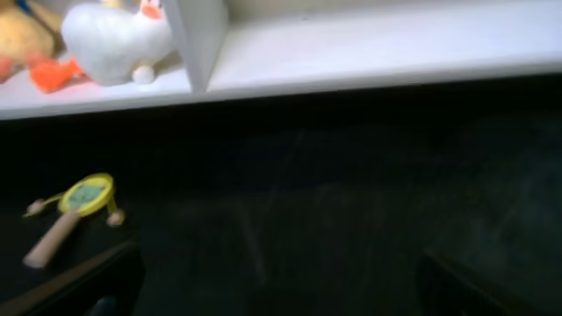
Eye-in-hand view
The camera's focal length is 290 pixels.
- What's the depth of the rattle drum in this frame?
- 283 millimetres
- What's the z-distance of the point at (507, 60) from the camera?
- 250 millimetres
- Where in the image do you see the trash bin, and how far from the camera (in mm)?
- not visible
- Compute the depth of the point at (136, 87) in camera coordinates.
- 289 millimetres
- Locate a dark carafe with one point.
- no dark carafe visible
